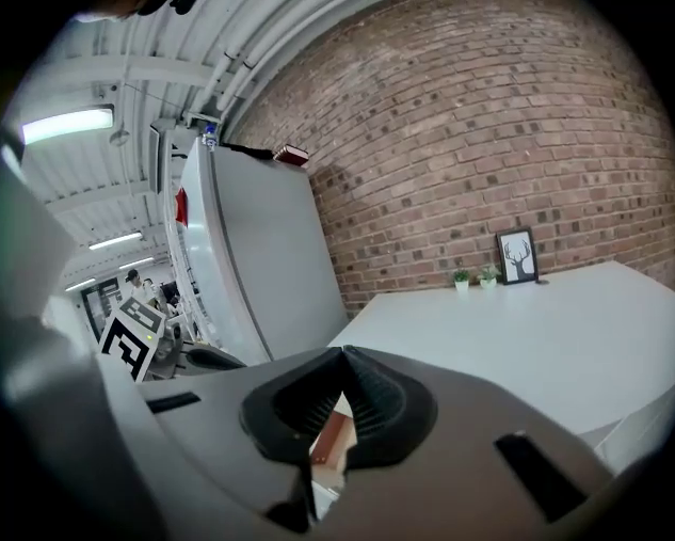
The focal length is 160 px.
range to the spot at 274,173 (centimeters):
62
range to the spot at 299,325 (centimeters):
64
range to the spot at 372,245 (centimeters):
79
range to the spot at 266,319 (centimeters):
52
